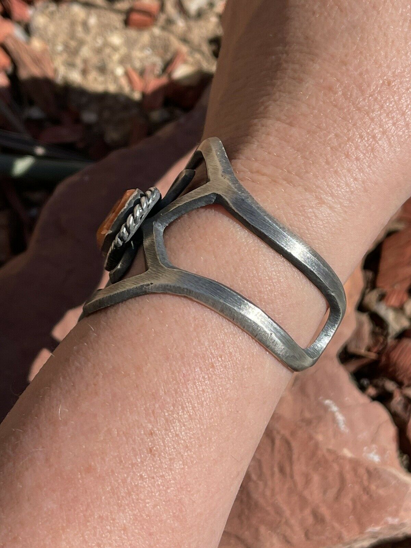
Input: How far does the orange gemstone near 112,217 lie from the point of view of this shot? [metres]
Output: 0.148m
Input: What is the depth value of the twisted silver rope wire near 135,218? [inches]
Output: 5.7in
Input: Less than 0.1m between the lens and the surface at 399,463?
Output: No
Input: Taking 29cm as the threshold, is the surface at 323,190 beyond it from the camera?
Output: No
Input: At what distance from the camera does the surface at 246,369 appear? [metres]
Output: 0.141m
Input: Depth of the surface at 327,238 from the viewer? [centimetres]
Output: 14.8cm
